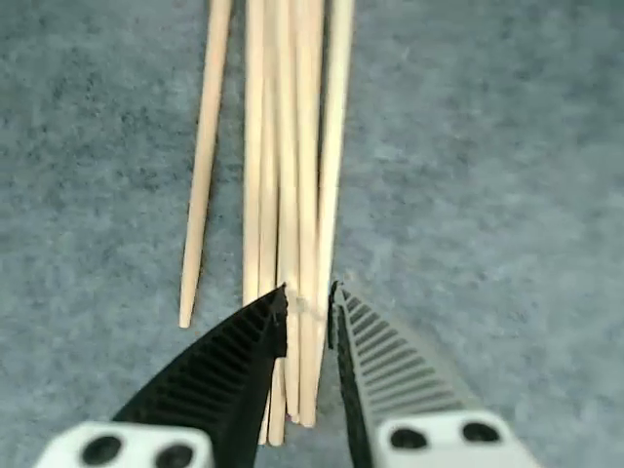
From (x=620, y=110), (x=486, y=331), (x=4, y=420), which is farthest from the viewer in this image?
(x=4, y=420)

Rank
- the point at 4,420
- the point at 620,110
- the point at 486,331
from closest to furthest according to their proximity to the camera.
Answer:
the point at 620,110
the point at 486,331
the point at 4,420

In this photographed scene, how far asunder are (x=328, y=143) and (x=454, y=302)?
6.7 centimetres

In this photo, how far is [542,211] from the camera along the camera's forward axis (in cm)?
13.5

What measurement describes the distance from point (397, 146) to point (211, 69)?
0.06m

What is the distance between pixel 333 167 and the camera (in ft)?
0.46

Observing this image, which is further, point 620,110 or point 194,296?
point 194,296

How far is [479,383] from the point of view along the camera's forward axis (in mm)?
152

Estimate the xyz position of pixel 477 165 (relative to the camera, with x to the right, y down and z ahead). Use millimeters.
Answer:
(50, -21, 135)

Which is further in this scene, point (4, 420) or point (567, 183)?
point (4, 420)

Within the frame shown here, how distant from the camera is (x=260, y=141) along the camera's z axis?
14.0 centimetres

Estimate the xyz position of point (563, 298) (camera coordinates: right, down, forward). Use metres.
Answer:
(0.080, 0.021, 0.141)

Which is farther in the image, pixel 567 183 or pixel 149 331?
pixel 149 331

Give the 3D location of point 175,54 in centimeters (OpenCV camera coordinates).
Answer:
(-4.3, -5.7, 14.0)

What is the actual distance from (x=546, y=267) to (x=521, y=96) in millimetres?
53

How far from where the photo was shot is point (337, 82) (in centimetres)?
13.2

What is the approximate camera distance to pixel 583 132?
128mm

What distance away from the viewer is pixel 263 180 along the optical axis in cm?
14.2

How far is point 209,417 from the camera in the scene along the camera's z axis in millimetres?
82

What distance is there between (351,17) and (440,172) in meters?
0.05

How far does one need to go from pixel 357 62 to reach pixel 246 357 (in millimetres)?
90

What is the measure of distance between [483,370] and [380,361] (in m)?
0.07

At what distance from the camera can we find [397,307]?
150 millimetres
